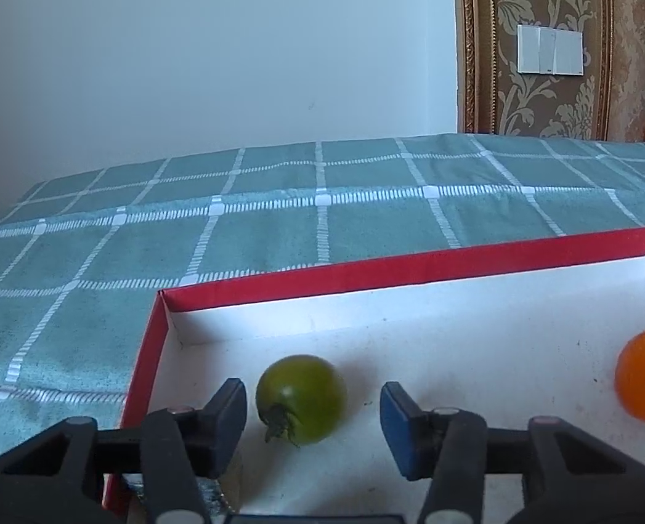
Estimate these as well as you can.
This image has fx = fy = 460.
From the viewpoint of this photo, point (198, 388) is 20.2 cm away.
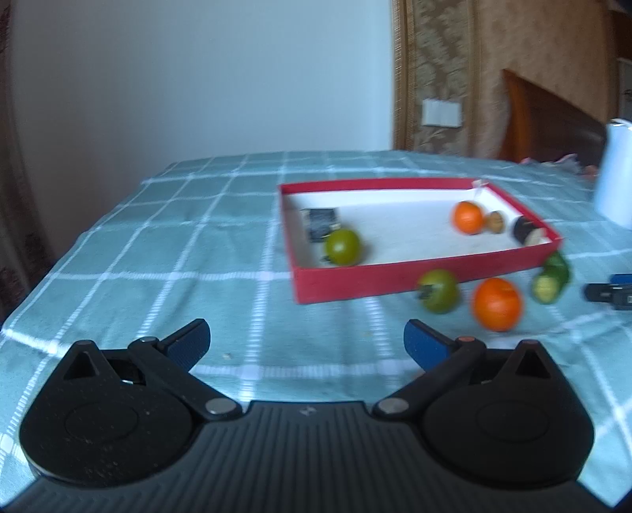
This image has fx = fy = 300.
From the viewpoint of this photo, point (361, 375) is 17.3 cm away.
